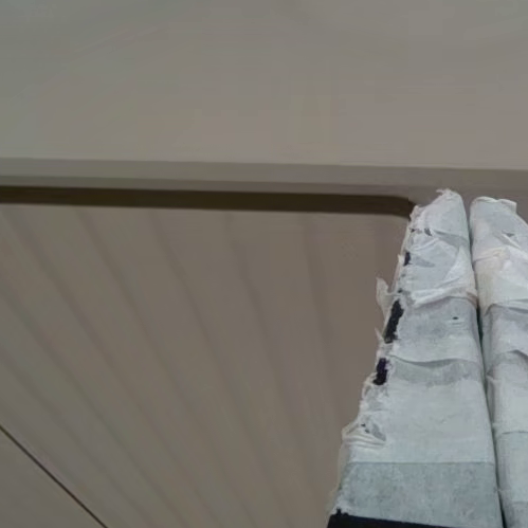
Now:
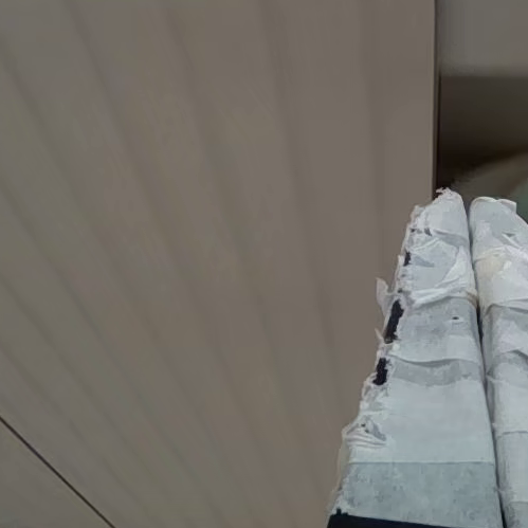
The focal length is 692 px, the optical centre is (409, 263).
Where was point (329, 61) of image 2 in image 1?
[351, 275]
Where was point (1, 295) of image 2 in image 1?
[82, 406]
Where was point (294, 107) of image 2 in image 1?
[325, 299]
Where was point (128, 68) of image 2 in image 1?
[204, 276]
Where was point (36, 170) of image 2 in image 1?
[125, 331]
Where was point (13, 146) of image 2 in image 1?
[109, 317]
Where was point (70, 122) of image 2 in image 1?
[156, 305]
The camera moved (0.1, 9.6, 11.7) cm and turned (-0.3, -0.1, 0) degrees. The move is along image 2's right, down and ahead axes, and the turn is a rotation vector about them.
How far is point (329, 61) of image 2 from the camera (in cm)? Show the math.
Same point in image 1: (351, 275)
Lens distortion: small
Without the rotation = (351, 275) rotated by (0.3, 0.1, 0) degrees = (352, 271)
Shift in y = 271 - 61 = 210 px
Pixels from centre = 271 - 263 = 8 px
Depth = (focal length * move down - pixels from centre * move ahead) / shift = (692 * 9.6 - 8 * 11.7) / 210 = (6643.2 - 93.6) / 210 = 6549.6 / 210 = 31.2 cm
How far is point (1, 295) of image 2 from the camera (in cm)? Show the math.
Same point in image 1: (82, 406)
Lens distortion: small
Without the rotation = (82, 406) rotated by (0.3, 0.1, 0) degrees = (84, 402)
Shift in y = 402 - 295 = 107 px
Pixels from centre = 402 - 263 = 139 px
Depth = (focal length * move down - pixels from centre * move ahead) / shift = (692 * 9.6 - 139 * 11.7) / 107 = (6643.2 - 1626.3) / 107 = 5016.9 / 107 = 46.9 cm
